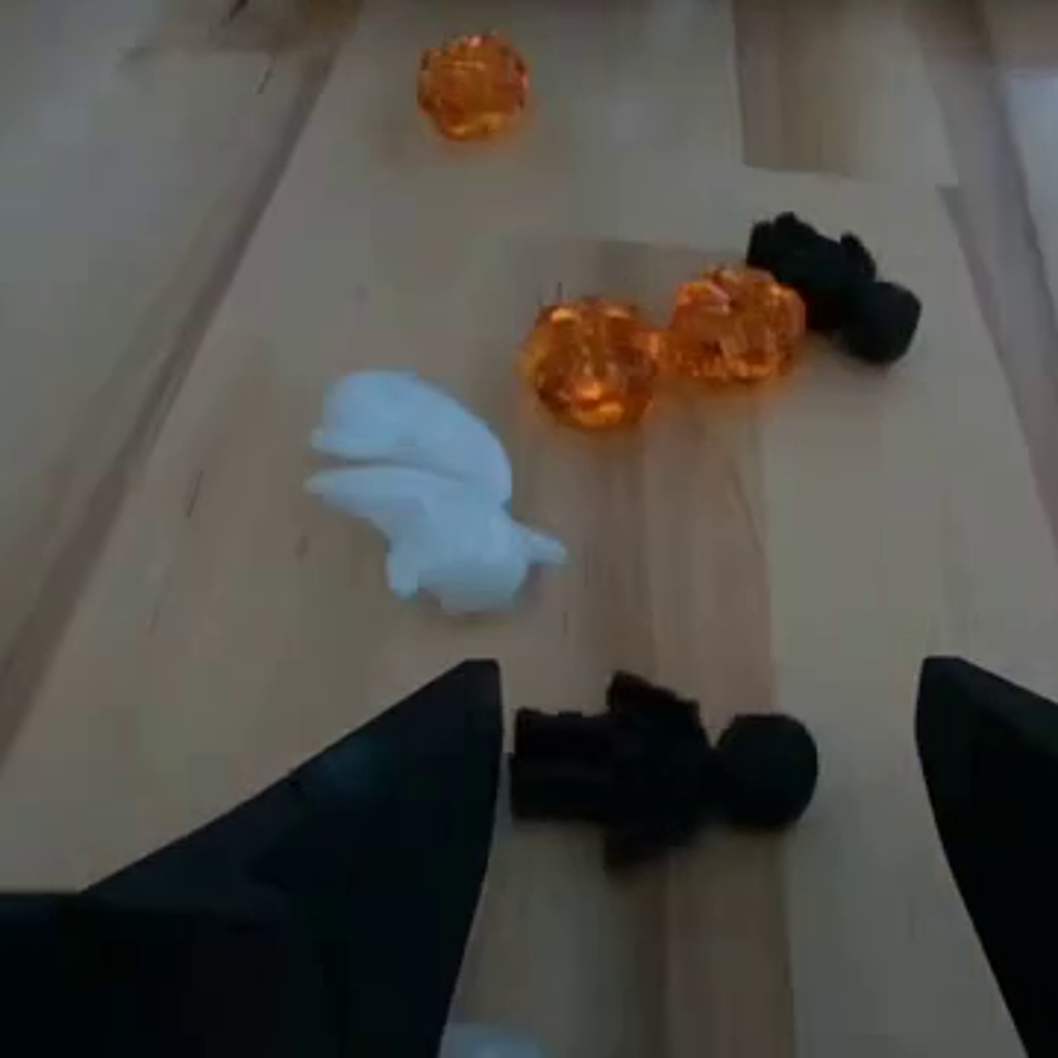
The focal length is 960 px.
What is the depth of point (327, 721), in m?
0.119
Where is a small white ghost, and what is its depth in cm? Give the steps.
Pixel: (433, 501)
Edge pixels: (380, 530), (492, 435)
Size in the image = sqrt((492 - 380)^2 + (530 - 435)^2) = 147 px
Physical size ≈ 2.1 cm
Depth = focal length * physical size / size in the image = 960 * 2.1 / 147 = 13.7 cm
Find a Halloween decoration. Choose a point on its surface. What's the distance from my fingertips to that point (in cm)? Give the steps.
Where the fingertips would meet: at (706, 695), depth ≈ 10.9 cm
Halloween decoration: at (621, 768), depth ≈ 10.8 cm
Ahead = object depth - fingertip depth = 10.8 - 10.9 = -0.1 cm
Right of the fingertips ≈ -1.0 cm
Down from the fingertips ≈ 0.8 cm
Straight-line distance = sqrt(ahead^2 + right^2 + down^2) = sqrt((-0.1)^2 + (-1.0)^2 + 0.8^2) = 1.3 cm
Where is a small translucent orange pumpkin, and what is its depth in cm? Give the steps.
Pixel: (471, 83)
Edge pixels: (418, 86), (527, 86)
Size in the image = 527 - 418 = 109 px
Physical size ≈ 2.2 cm
Depth = focal length * physical size / size in the image = 960 * 2.2 / 109 = 19.4 cm
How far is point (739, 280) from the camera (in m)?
0.158
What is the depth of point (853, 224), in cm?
18.8
